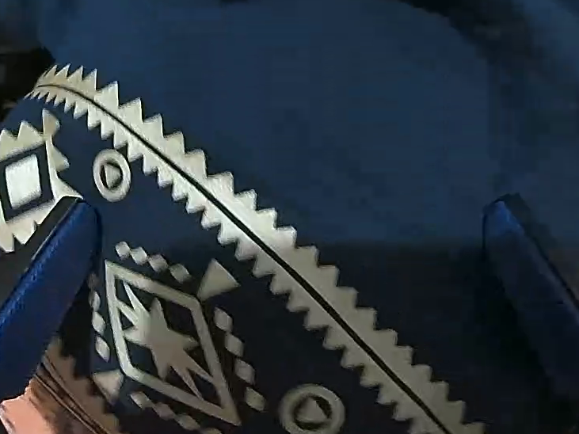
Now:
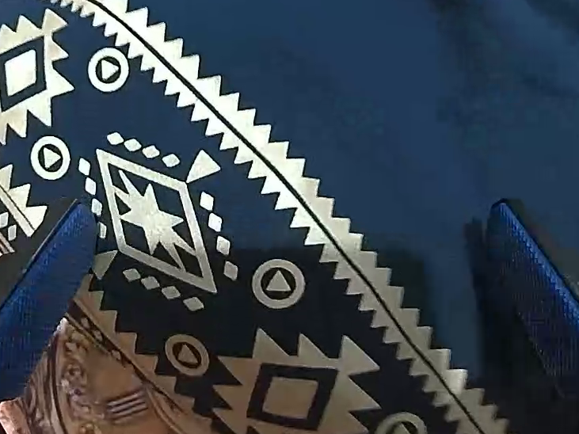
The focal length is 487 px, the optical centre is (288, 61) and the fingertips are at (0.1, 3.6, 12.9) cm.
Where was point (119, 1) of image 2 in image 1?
[111, 94]
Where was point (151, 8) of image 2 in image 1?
[145, 98]
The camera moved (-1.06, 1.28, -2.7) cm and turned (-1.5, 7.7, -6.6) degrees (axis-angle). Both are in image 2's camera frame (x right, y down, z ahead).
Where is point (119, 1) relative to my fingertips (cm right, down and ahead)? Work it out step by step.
Same point in image 1: (111, 94)
Lens distortion: small
With the camera's turn undone = (111, 94) rotated by (1.5, -7.7, 6.6) degrees = (31, 57)
Disparity in x = 31 - 119 = -88 px
Pixels from centre = 31 - 288 = -257 px
Depth = (focal length × move right - pixels from centre × move ahead) / disparity = (487 × (-1.06) - (-257) × (-2.7)) / (-88) = (-516.22 - 693.9) / (-88) = -1210.12 / (-88) = 13.8 cm
Right of the camera ≈ -5.1 cm
Down from the camera ≈ -1.8 cm
From the fingertips = (right, down, depth) - fingertips = (-5.1, -1.8, 13.8) - (0.1, 3.6, 12.9) = (-5.2, -5.4, 0.9) cm
Between the fingers? no
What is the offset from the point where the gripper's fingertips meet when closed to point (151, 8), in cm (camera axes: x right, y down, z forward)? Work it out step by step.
Same point in image 1: (145, 98)
Lens distortion: small
With the camera's turn undone = (145, 98) rotated by (1.5, -7.7, 6.6) degrees = (68, 65)
Disparity in x = 68 - 151 = -83 px
Pixels from centre = 68 - 288 = -220 px
Depth = (focal length × move right - pixels from centre × move ahead) / disparity = (487 × (-1.06) - (-220) × (-2.7)) / (-83) = (-516.22 - 594) / (-83) = -1110.22 / (-83) = 13.4 cm
Right of the camera = (x - centre x) × depth / focal length = (151 - 288) × 13.4 / 487 = -3.8 cm
Down from the camera = (y - centre y) × depth / focal length = (8 - 61) × 13.4 / 487 = -1.5 cm
From the fingertips = (right, down, depth) - fingertips = (-3.8, -1.5, 13.4) - (0.1, 3.6, 12.9) = (-3.9, -5.1, 0.5) cm
Between the fingers? no
